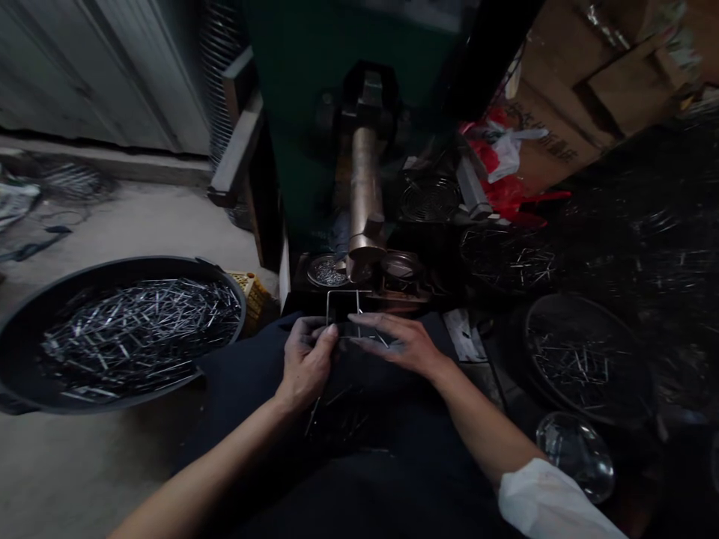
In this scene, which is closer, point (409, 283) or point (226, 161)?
point (226, 161)

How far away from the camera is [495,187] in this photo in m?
0.79

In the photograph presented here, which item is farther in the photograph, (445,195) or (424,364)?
(445,195)

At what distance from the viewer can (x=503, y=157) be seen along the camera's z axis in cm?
54.4

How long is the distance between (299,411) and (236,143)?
484mm

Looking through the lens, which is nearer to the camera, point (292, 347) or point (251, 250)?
point (292, 347)

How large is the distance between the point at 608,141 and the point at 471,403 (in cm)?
113.7

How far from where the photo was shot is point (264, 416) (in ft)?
0.89

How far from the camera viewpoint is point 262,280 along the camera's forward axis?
107.8 cm

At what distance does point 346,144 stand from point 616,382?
1041 millimetres

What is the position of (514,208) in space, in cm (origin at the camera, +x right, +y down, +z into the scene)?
(54.1, -28.1, 78.2)

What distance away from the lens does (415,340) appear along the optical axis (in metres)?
0.30

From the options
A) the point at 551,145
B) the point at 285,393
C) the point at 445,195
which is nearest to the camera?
the point at 285,393

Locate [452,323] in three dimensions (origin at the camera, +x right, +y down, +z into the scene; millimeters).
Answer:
(339, 260, 829)

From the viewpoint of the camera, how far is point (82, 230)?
1082 millimetres

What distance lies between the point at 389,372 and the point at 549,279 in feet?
2.13

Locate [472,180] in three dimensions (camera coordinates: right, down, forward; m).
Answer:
(0.190, -0.197, 0.380)

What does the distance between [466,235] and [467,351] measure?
51.0cm

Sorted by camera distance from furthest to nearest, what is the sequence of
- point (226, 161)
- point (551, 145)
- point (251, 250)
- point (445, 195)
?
point (251, 250)
point (551, 145)
point (445, 195)
point (226, 161)

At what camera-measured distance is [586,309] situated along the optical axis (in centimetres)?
66.8

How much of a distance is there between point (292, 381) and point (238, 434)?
91mm

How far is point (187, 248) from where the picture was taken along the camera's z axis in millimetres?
1086

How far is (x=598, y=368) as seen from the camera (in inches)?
23.12
